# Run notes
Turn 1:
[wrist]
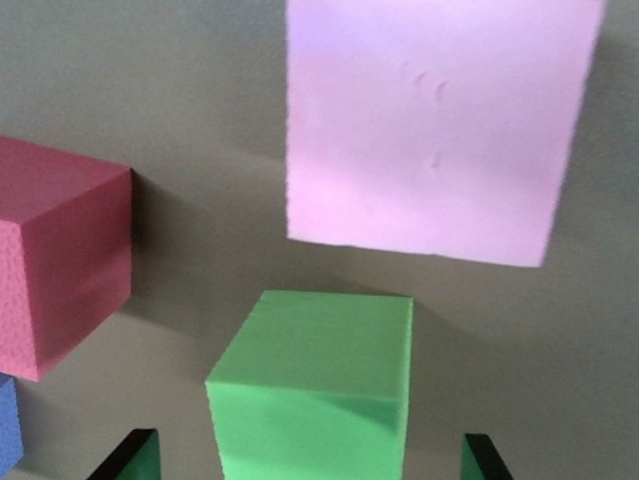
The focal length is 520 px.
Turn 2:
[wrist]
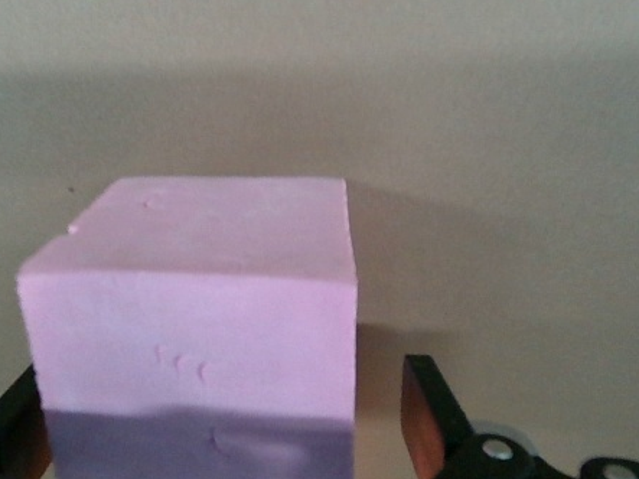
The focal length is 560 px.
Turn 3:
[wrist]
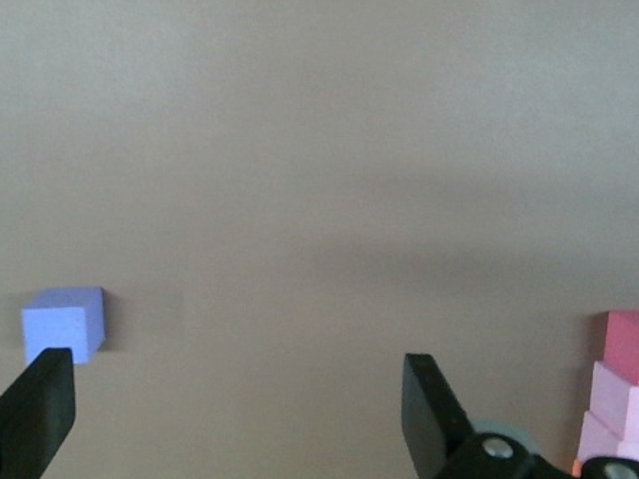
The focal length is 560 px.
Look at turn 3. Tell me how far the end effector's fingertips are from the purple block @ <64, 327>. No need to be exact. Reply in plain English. Distance from the claw tips to the purple block @ <64, 327> is estimated at 17 inches.
